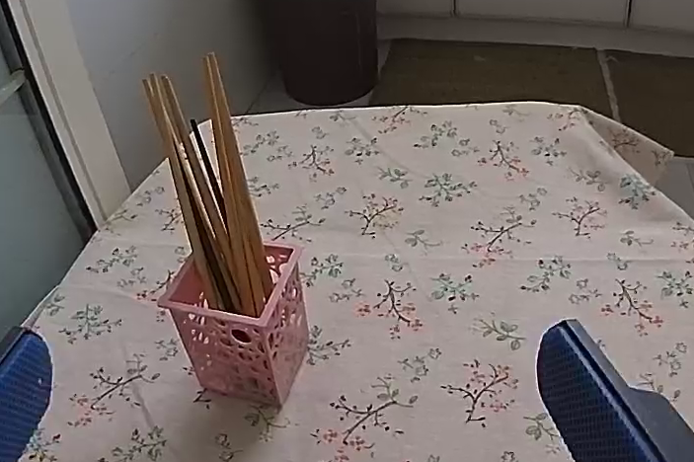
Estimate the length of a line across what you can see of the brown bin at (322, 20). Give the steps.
True size: about 22.1 cm
Opposite edges: (264, 20), (375, 20)
Size in the image = 375 - 264 = 111 px
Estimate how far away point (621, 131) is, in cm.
66.0
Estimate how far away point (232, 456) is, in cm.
39.6
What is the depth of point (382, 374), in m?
0.435
